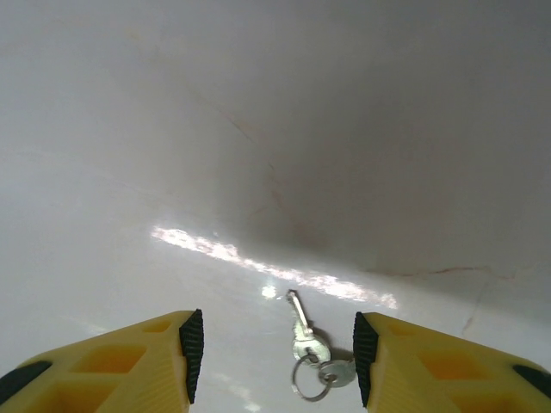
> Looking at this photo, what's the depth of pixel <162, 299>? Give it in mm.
approx. 135 mm
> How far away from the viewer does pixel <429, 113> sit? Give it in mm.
approx. 95 mm
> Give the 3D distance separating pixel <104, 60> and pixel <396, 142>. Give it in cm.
approx. 9.8 cm
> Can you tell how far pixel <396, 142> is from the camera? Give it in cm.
approx. 9.9 cm
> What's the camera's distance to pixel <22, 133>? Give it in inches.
approx. 5.1 in
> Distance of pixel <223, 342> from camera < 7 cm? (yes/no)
no
